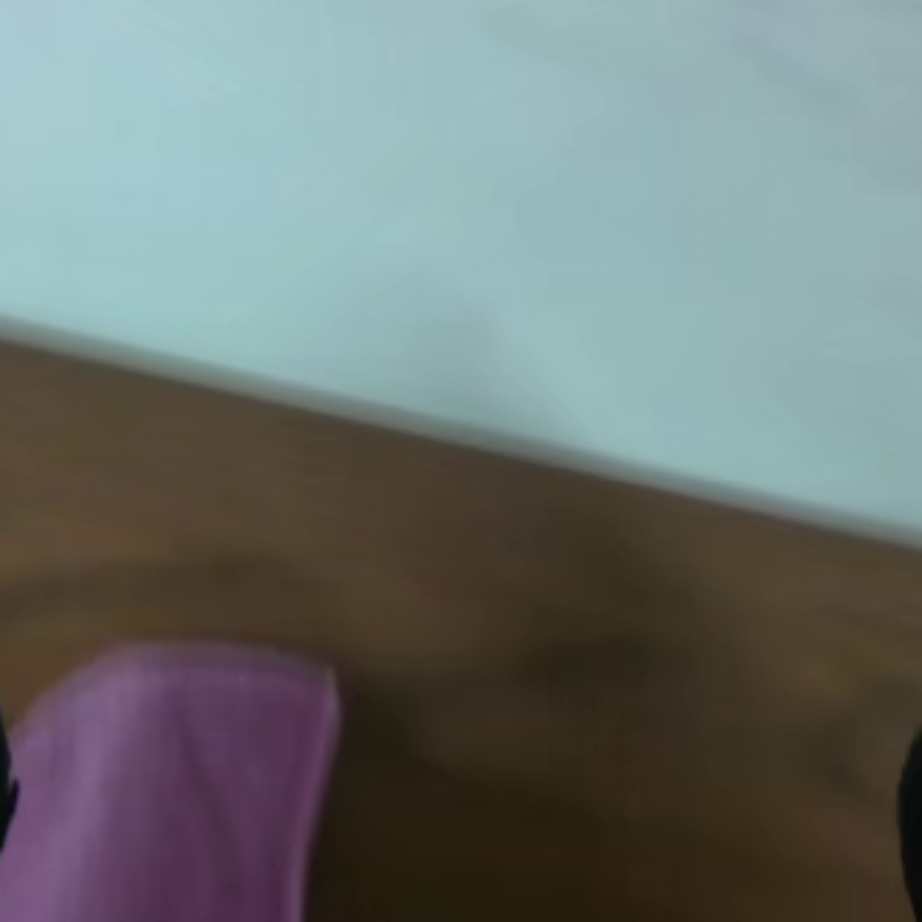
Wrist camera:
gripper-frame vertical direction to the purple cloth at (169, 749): down
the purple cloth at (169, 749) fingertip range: 15.1 centimeters
